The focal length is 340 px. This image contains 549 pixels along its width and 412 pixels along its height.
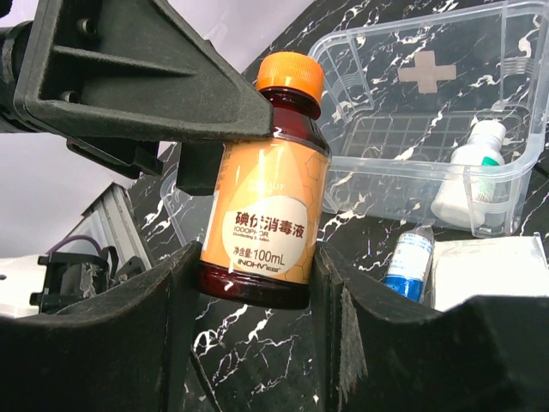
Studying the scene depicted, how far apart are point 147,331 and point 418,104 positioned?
1.342 ft

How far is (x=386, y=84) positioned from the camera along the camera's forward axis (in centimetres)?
39.3

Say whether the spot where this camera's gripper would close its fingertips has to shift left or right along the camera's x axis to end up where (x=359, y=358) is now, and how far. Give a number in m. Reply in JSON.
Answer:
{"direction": "right", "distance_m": 0.024}

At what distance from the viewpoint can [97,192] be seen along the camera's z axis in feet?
2.219

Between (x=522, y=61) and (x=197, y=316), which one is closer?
(x=522, y=61)

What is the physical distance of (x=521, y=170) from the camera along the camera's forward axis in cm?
20.8

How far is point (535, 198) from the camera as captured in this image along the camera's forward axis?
306mm

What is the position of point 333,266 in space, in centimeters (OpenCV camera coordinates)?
(1.8, 1.8, 10.7)

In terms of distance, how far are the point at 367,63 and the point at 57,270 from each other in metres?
0.416

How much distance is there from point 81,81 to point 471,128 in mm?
378

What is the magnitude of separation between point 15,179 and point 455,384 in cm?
72.7

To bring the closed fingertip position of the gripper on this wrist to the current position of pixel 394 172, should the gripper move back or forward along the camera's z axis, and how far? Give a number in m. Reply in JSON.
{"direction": "forward", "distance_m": 0.107}

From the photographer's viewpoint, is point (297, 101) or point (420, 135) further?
point (420, 135)

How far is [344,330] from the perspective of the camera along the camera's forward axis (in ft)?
0.242

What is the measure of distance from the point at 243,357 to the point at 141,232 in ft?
1.002

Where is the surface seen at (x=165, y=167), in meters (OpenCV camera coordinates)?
(-0.202, -0.076, 0.623)

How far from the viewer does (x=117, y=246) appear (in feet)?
1.933

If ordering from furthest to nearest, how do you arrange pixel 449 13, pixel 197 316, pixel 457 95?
pixel 197 316 → pixel 457 95 → pixel 449 13

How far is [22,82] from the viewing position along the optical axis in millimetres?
118

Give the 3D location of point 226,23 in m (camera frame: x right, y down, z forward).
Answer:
(-0.089, -0.338, 0.610)

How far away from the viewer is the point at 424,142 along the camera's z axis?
0.388m

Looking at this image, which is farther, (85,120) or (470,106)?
(470,106)

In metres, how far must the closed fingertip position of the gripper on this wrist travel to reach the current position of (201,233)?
0.365

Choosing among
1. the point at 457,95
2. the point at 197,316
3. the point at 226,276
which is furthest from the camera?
the point at 197,316

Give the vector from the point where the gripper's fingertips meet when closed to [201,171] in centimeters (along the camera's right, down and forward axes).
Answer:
(-3.4, -3.8, 4.3)

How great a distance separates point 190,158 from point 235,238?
0.098 metres

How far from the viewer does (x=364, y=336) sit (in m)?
0.059
